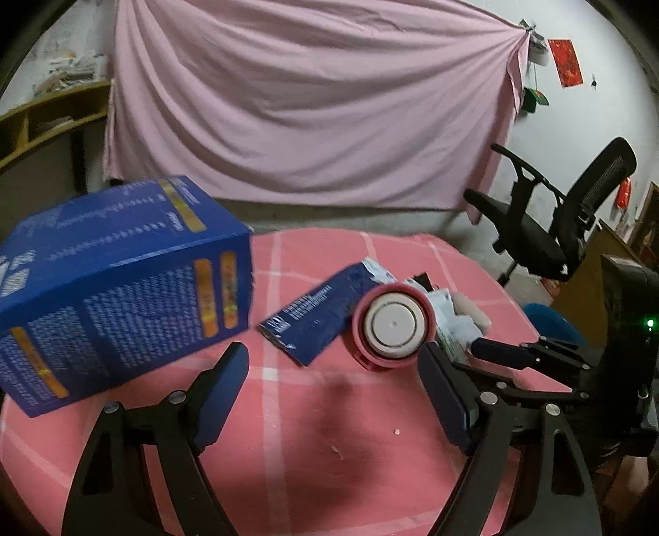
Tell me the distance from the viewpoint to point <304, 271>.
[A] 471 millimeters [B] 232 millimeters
[B]
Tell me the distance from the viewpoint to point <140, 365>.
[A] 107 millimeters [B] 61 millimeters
[A]
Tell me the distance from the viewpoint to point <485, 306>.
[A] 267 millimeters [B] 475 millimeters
[A]
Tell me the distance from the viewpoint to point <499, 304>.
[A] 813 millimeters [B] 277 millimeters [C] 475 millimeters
[B]
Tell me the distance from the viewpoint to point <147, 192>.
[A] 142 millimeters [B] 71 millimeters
[A]
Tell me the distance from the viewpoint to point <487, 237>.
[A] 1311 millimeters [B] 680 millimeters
[A]
